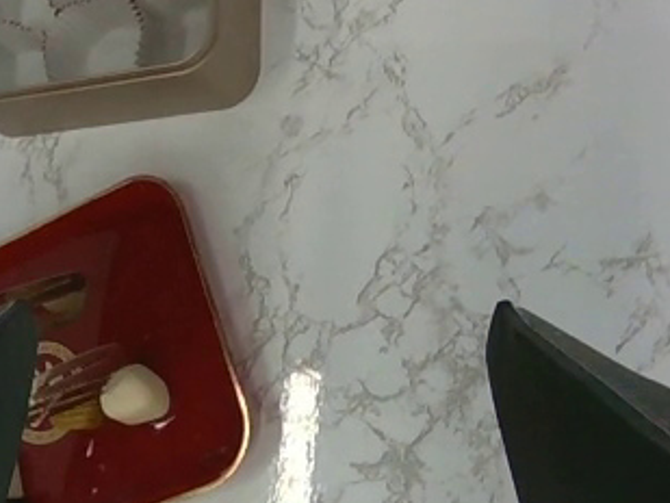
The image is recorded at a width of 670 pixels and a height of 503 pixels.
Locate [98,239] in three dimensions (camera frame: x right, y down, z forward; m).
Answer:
(-0.133, -0.007, 0.468)

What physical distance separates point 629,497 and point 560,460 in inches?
0.83

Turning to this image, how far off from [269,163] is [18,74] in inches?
6.83

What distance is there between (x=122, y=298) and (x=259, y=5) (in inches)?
6.99

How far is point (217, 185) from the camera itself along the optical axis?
0.455 metres

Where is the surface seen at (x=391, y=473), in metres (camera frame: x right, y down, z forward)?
(0.025, 0.102, 0.398)

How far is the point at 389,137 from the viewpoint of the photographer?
43.0 cm

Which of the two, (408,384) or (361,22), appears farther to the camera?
(361,22)

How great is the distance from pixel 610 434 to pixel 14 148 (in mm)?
472

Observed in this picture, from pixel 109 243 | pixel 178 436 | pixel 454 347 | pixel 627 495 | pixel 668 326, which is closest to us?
pixel 627 495

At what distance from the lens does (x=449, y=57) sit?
429mm

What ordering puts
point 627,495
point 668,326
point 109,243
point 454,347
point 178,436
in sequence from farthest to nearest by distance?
point 109,243, point 178,436, point 454,347, point 668,326, point 627,495

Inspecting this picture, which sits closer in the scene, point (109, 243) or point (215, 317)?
point (215, 317)

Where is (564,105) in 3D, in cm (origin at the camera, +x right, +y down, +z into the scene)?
(10.8, -6.9, 40.6)

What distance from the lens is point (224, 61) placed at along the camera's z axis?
16.72 inches

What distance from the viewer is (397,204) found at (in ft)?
1.385

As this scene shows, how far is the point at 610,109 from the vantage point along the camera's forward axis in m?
0.400

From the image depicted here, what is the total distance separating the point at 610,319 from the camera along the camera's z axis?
0.382m

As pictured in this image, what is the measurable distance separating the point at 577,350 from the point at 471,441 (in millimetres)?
279

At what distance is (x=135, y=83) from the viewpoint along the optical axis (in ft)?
1.397

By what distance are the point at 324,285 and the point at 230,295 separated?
51 millimetres

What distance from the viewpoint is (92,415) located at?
0.435 meters

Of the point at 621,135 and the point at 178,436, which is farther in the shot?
the point at 178,436
